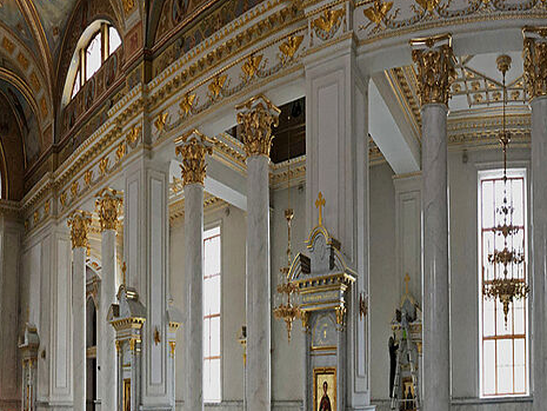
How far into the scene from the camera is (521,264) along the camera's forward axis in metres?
20.1

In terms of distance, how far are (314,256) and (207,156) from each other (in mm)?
6898

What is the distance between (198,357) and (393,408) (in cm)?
458

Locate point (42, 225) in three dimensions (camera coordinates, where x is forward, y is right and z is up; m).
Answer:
(25.96, -5.76, -0.48)

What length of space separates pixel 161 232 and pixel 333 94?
19.3 feet

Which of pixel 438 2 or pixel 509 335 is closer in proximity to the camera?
pixel 438 2

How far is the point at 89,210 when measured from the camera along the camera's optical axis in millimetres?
22942

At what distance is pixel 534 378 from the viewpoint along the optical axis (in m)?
12.0

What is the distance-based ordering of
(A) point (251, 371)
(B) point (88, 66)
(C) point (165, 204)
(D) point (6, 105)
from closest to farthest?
1. (A) point (251, 371)
2. (C) point (165, 204)
3. (B) point (88, 66)
4. (D) point (6, 105)

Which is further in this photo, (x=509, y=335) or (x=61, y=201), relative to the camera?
(x=61, y=201)

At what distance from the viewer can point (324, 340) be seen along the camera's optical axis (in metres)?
12.8

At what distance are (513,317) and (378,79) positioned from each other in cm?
758

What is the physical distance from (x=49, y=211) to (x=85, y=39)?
4.48 meters

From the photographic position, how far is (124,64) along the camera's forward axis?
19451mm

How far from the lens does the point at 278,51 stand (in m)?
14.4

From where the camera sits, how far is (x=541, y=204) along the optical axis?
1215cm

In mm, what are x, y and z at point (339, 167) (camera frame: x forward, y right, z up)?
(13010, 852, 487)

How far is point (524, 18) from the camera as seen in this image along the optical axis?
40.0 feet

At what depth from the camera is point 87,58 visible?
2361 centimetres

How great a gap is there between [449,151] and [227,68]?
23.0 feet

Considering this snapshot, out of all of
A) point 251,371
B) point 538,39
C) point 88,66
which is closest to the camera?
point 538,39

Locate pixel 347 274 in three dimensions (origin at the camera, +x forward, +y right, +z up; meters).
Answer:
(12.44, 0.92, -0.85)

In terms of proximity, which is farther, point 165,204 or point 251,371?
point 165,204
